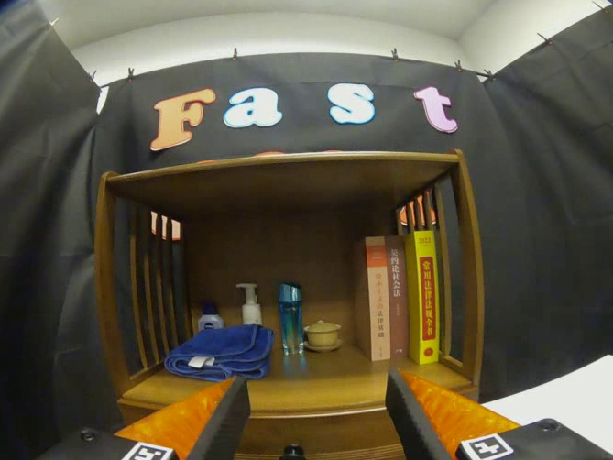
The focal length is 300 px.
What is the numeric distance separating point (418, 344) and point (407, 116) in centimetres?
119.7

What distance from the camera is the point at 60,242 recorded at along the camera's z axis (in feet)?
3.12

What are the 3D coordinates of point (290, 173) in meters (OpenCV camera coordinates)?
(-0.028, -0.111, 0.506)

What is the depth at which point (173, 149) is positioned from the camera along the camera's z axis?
1.18m

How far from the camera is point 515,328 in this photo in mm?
1053

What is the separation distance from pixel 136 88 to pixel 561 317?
8.327 feet

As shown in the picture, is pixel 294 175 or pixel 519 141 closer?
pixel 294 175

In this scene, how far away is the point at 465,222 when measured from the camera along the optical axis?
0.44 meters

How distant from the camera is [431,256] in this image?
1.799 feet

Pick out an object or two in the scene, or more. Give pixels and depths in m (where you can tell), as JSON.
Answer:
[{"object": "white table", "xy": [595, 404]}, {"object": "small tan lidded cup", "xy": [322, 335], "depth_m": 0.668}, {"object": "tall blue bottle", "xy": [290, 317], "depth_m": 0.713}, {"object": "countertop", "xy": [301, 386], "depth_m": 0.461}, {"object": "small dark round knob", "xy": [292, 457], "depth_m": 0.322}, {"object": "folded blue towel", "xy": [222, 352], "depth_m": 0.521}]

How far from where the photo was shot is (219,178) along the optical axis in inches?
19.54

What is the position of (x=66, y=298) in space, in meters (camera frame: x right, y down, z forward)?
(-0.983, 0.282, 0.903)

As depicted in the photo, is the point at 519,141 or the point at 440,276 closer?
the point at 440,276

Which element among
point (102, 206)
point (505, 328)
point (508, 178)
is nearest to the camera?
point (102, 206)

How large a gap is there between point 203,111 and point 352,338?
1.24 meters

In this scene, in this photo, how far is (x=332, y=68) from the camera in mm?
1361

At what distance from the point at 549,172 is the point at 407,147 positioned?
2.524ft

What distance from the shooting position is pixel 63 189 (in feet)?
3.30
